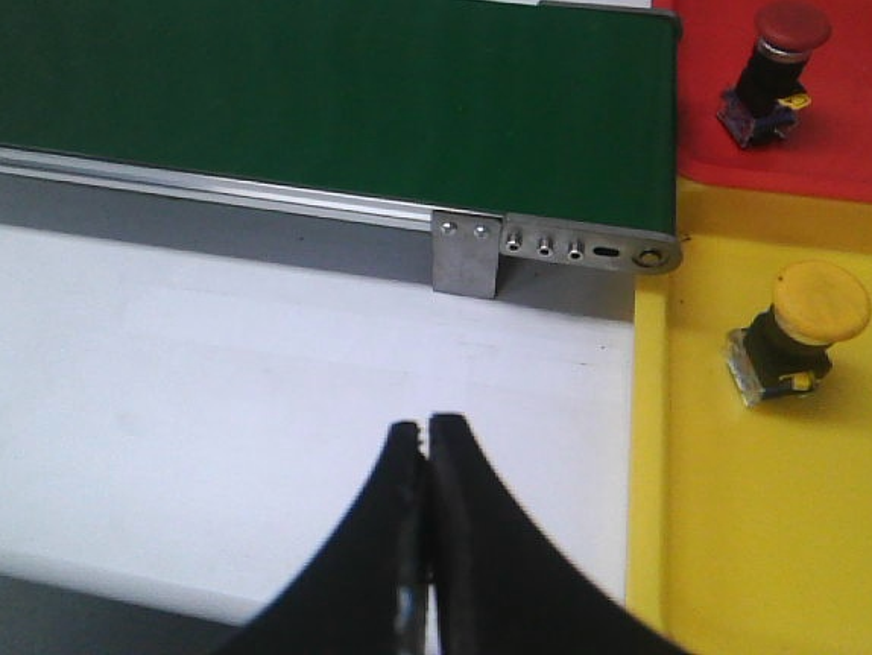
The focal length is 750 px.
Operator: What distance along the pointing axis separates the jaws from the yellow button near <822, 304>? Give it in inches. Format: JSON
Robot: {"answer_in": 7}
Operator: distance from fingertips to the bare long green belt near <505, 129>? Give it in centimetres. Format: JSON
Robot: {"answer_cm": 28}
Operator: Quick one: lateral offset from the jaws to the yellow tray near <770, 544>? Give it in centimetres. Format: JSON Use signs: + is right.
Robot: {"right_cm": 15}
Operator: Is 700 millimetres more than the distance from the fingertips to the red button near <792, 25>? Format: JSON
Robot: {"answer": true}
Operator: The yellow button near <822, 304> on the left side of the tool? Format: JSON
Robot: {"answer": false}
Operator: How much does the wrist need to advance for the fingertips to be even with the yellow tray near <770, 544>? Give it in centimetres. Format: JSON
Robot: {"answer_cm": 17}
